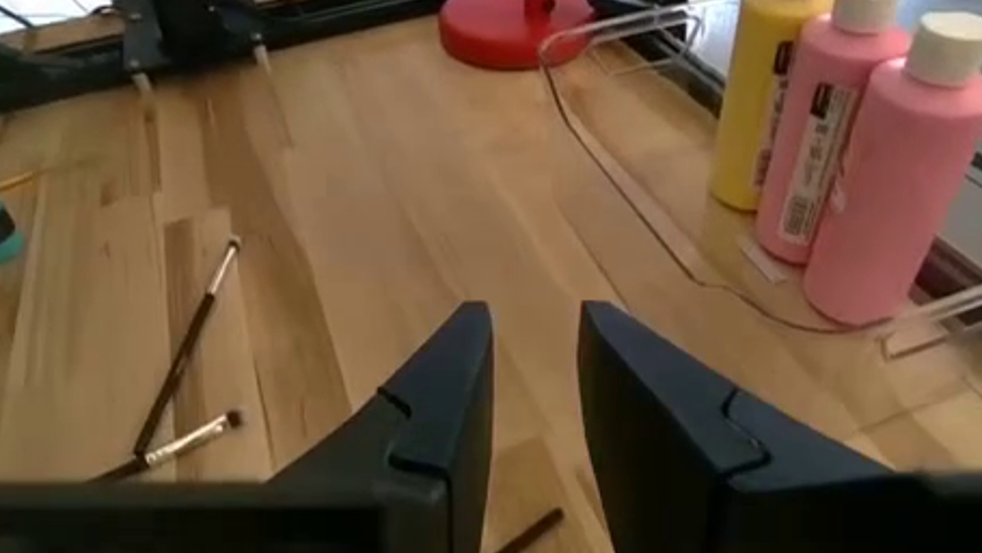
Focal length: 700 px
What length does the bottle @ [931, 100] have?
Estimated 163 millimeters.
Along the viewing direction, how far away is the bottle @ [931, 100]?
Close to 288 millimeters.
